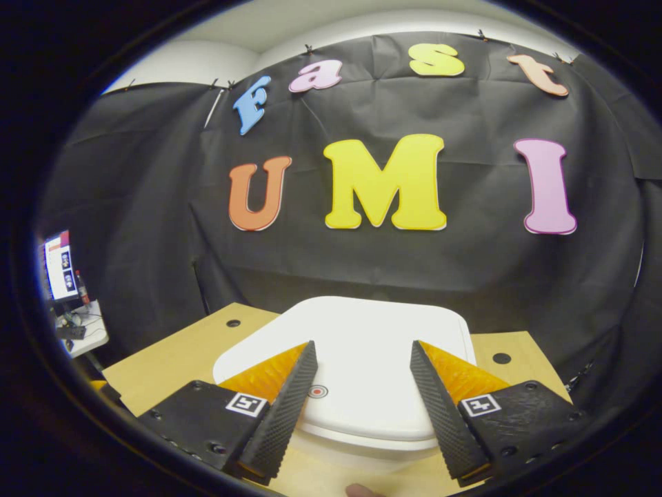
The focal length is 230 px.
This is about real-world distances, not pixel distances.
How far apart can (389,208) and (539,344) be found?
0.715m

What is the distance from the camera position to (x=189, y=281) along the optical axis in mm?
973

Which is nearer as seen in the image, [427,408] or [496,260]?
[427,408]

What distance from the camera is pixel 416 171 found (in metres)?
0.519

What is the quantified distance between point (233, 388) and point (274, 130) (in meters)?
0.906

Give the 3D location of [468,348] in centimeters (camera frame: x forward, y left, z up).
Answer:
(13.4, -10.8, -9.3)

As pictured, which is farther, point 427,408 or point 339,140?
point 339,140

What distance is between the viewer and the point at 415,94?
1.574 feet

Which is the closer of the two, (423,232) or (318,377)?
(318,377)

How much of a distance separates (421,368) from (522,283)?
1.799ft

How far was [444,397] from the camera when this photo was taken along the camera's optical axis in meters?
0.067

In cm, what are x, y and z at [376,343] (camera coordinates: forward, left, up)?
(16.5, -3.6, -9.0)

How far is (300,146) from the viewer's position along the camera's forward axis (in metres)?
0.684

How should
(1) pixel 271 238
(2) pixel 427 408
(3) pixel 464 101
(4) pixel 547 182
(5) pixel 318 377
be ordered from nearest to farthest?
(2) pixel 427 408 < (5) pixel 318 377 < (4) pixel 547 182 < (3) pixel 464 101 < (1) pixel 271 238

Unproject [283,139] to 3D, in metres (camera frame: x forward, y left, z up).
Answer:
(0.716, 0.195, 0.458)

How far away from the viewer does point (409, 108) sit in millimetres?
496

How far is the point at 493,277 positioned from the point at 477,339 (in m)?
0.231

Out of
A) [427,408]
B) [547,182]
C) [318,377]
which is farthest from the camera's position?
[547,182]

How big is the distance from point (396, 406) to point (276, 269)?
72.7 cm

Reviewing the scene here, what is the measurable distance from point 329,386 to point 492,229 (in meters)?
0.540

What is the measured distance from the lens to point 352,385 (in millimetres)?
117

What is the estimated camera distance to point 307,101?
2.134 ft

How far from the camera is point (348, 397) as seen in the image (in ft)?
0.346
